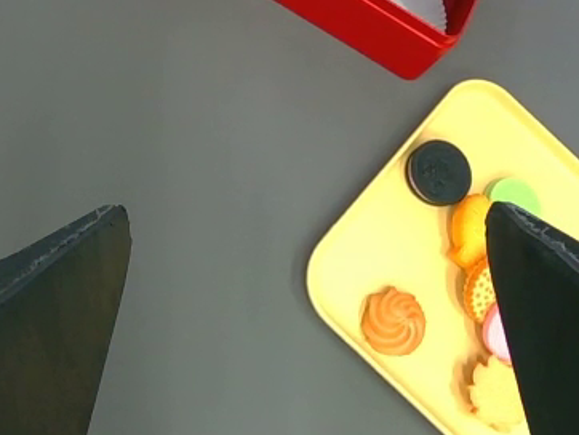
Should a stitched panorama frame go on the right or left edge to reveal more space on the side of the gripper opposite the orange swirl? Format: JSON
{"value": "left"}
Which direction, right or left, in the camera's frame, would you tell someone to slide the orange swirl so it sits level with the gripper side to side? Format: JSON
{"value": "left"}
